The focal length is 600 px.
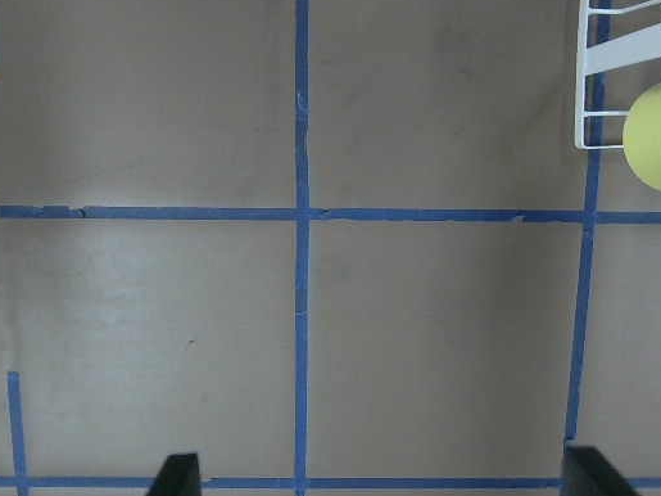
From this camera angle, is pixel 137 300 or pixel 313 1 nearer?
pixel 313 1

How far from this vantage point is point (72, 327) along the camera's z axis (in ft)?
1.652

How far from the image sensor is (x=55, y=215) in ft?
1.604

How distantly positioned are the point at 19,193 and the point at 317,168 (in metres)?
0.243

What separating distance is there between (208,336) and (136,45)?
0.791ft

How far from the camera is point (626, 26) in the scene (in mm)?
468

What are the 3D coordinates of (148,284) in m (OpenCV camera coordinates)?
(-0.152, 0.030, 0.498)

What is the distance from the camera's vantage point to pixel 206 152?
0.482 metres

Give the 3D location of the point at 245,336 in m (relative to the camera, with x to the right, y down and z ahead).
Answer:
(-0.072, 0.074, 0.506)

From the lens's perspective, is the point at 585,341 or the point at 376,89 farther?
the point at 585,341

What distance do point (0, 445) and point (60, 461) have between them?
0.054 meters

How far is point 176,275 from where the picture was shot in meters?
0.497

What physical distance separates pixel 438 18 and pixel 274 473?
1.329 feet

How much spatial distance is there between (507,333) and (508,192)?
0.120 meters

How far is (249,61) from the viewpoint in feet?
1.547

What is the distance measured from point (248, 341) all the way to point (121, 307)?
11.0cm

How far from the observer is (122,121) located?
47.8 cm

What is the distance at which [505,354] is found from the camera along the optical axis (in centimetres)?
51.0

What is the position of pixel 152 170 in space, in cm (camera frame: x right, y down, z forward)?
(-14.4, -6.3, 48.4)

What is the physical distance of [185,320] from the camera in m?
0.503
